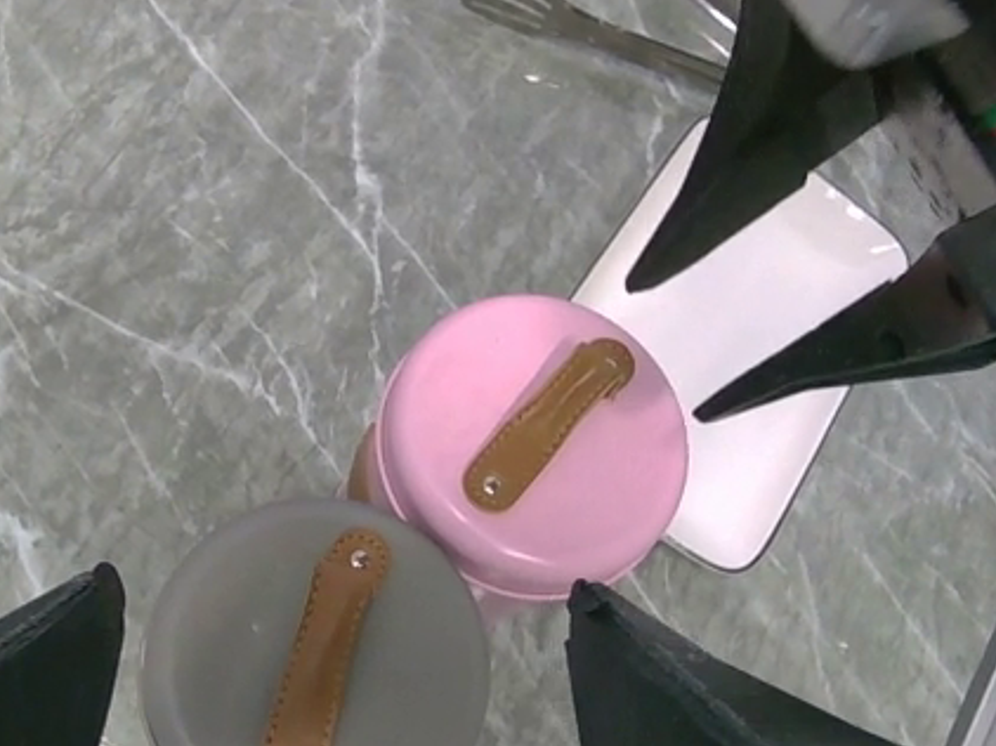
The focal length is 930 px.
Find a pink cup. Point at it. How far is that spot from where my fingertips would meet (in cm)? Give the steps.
Where the fingertips would meet: at (342, 597), depth ~ 14.9 cm
Pink cup: at (527, 440), depth ~ 30.4 cm
Forward = object depth - fingertip depth = 30.4 - 14.9 = 15.5 cm
Right of the fingertips ~ 5.5 cm
Down from the fingertips ~ -3.3 cm
Distance = sqrt(forward**2 + right**2 + down**2) = sqrt(15.5**2 + 5.5**2 + (-3.3)**2) = 16.8 cm
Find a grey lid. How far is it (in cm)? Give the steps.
Location: (218, 645)
Edges: (142, 673), (487, 673)
Size in pixels = 487 - 142 = 345 px
Actual size ~ 10.3 cm
Distance from the camera = focal length * actual size / size in pixels = 930 * 10.3 / 345 = 27.8 cm
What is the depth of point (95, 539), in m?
0.43
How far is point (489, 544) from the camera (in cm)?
29.8
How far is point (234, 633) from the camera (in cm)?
27.1
